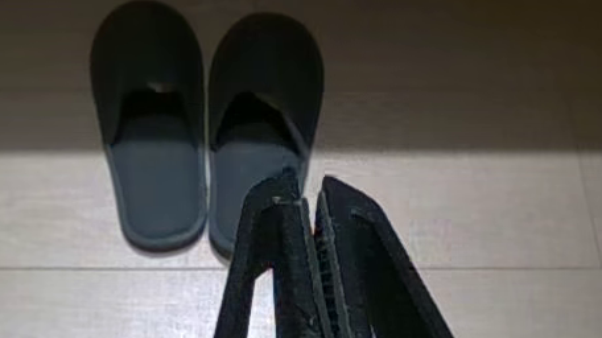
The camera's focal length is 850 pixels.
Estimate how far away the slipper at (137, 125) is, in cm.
80.8
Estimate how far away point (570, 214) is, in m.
0.796
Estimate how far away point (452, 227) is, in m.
0.788
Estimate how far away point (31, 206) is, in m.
0.791
